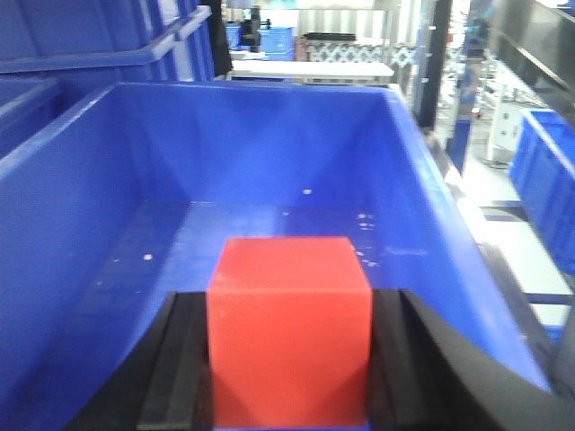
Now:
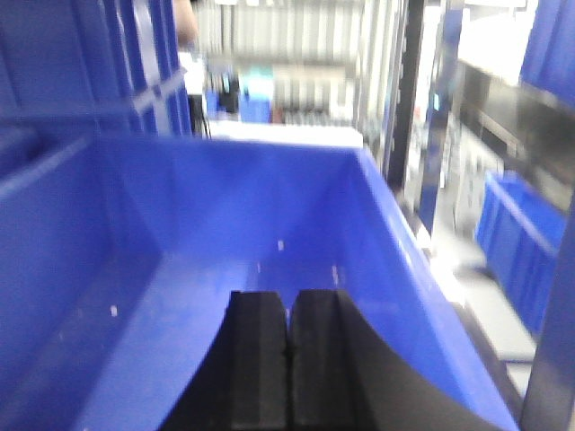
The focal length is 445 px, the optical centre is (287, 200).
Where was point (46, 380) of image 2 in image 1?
[88, 323]
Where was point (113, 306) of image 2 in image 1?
[147, 253]
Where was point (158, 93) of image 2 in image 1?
[177, 34]
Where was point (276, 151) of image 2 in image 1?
[301, 94]
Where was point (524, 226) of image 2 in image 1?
[561, 165]
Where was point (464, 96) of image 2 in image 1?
[504, 25]
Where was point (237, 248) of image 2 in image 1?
[264, 194]
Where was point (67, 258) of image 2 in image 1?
[100, 207]
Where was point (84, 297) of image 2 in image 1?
[118, 244]
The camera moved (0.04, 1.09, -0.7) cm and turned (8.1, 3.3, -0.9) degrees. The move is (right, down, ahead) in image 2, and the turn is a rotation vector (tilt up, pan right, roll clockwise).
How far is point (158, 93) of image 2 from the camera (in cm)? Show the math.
Match in image 1: (177, 34)
Lens distortion: small
With the camera's turn undone = (177, 34) rotated by (-8.1, -3.3, 0.9) degrees = (157, 99)
Shift in y = 99 − 93 = 6 px, too small to triangulate
Depth by eye ≈ 65.2 cm
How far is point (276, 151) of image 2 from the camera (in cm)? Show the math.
Match in image 1: (301, 94)
Lens distortion: small
With the camera's turn undone = (301, 94) rotated by (-8.1, -3.3, 0.9) degrees = (276, 159)
Shift in y = 159 − 151 = 8 px, too small to triangulate
Depth by eye ≈ 55.1 cm
